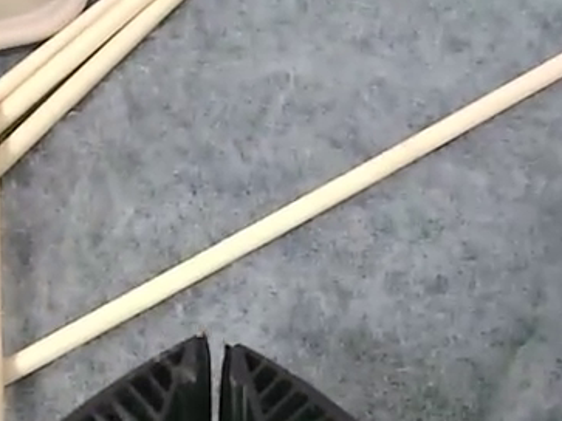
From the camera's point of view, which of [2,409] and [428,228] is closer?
[2,409]

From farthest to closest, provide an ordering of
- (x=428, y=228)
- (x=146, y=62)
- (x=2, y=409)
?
(x=146, y=62)
(x=428, y=228)
(x=2, y=409)

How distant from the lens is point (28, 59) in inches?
7.79

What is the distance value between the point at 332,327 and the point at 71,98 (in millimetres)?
96

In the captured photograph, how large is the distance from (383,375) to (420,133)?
66 mm

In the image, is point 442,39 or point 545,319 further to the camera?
point 442,39

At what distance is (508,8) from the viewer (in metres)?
0.209

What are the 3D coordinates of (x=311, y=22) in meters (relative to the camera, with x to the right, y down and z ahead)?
(0.009, -0.055, 0.208)

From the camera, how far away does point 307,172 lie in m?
0.184

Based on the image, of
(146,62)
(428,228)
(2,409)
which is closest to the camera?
(2,409)

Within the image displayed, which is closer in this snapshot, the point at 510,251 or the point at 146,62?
the point at 510,251

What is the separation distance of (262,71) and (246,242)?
54 mm

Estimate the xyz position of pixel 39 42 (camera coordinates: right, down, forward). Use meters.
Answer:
(-0.071, -0.049, 0.206)

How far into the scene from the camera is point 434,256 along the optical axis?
6.76 inches

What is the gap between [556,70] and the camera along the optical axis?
19.6cm

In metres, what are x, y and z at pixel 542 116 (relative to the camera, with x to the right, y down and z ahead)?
(0.070, -0.025, 0.190)

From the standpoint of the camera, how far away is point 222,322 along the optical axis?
165mm

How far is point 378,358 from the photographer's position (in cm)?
16.0

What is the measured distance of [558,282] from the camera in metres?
0.168

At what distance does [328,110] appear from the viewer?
0.632 feet
